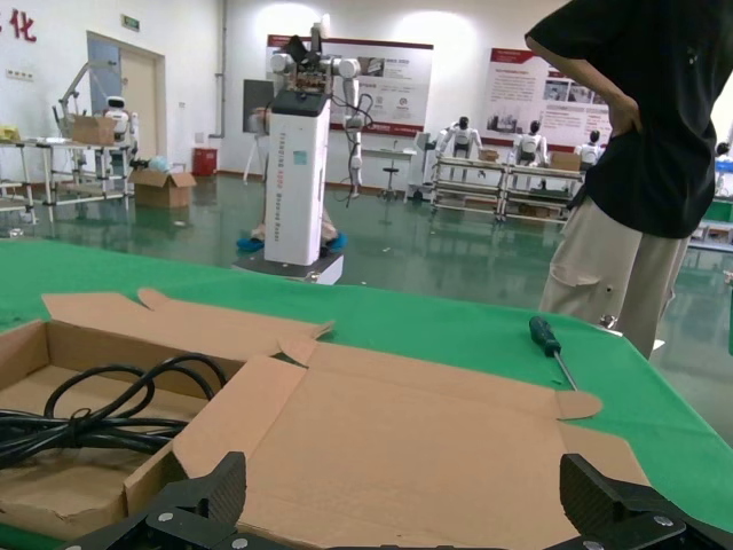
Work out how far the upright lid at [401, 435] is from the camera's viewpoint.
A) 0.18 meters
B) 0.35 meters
B)

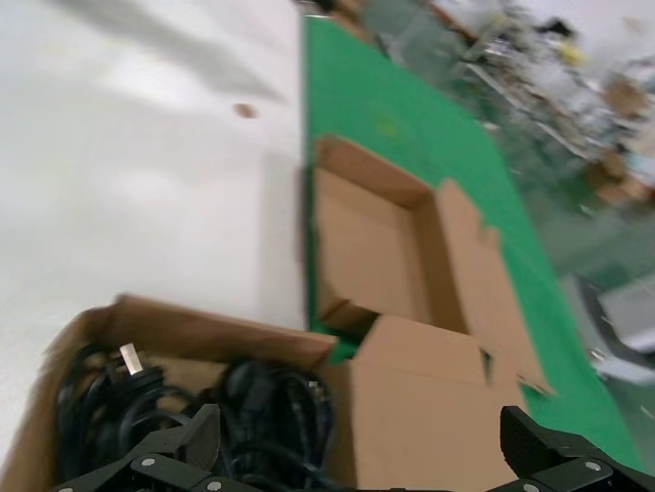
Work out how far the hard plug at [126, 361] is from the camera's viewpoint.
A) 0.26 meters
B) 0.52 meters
A)

